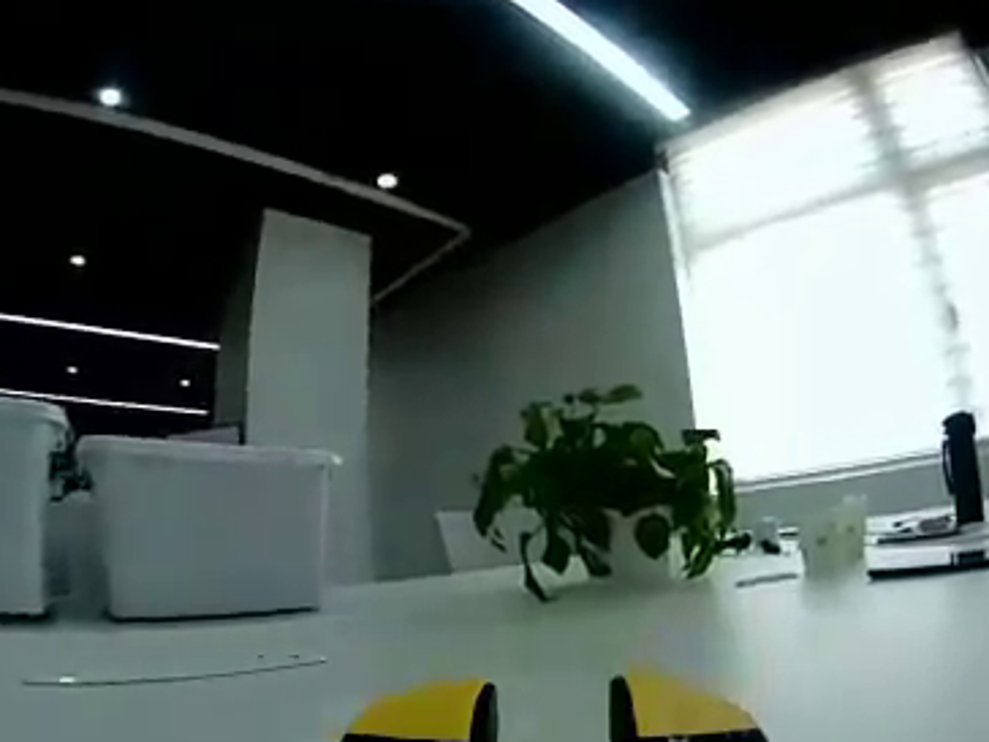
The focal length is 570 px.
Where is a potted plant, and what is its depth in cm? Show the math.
Pixel: (596, 474)
Edge pixels: (477, 508), (730, 468)
Size in pixels = √((730 − 477)² + (508 − 468)²) = 256 px
Physical size ≈ 40.2 cm
Distance = focal length × physical size / size in pixels = 570 × 40.2 / 256 = 89.5 cm
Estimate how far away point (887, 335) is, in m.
2.017
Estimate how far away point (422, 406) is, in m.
3.862
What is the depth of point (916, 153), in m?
1.925
